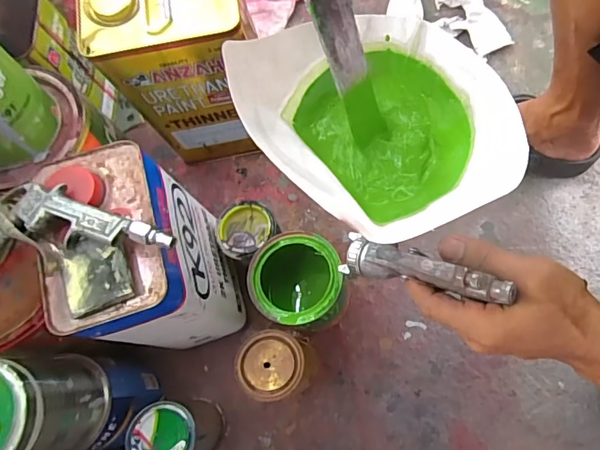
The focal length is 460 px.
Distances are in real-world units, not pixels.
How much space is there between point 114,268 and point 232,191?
0.308 metres

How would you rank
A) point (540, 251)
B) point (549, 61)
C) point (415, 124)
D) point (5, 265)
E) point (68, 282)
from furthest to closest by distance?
point (549, 61) → point (540, 251) → point (5, 265) → point (68, 282) → point (415, 124)

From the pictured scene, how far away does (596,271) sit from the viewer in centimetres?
57.9

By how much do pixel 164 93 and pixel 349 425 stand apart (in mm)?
473

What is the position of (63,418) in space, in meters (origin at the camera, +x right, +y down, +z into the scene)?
(-0.222, 0.189, 0.488)

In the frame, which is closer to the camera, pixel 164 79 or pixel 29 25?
pixel 164 79

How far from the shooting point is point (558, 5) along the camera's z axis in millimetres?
419

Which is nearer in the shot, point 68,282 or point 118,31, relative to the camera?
point 68,282

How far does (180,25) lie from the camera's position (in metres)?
0.517

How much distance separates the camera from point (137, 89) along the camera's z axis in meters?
0.581

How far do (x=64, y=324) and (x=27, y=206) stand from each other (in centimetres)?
10.8

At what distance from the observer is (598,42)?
0.393 meters

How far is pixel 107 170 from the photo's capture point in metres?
0.482

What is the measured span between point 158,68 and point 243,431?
0.453 m

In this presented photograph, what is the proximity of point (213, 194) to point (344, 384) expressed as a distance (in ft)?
1.120

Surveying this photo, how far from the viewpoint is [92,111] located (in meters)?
0.599

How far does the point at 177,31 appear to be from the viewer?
1.694ft

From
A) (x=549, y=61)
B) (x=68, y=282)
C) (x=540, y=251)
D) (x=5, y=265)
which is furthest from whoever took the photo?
(x=549, y=61)

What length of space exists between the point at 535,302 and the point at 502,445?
360 millimetres

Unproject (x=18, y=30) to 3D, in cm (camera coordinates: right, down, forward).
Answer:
(-36.3, -25.7, 69.8)

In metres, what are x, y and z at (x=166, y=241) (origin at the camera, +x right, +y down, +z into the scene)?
(-0.107, 0.015, 0.413)

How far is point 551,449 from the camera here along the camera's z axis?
1.734 ft
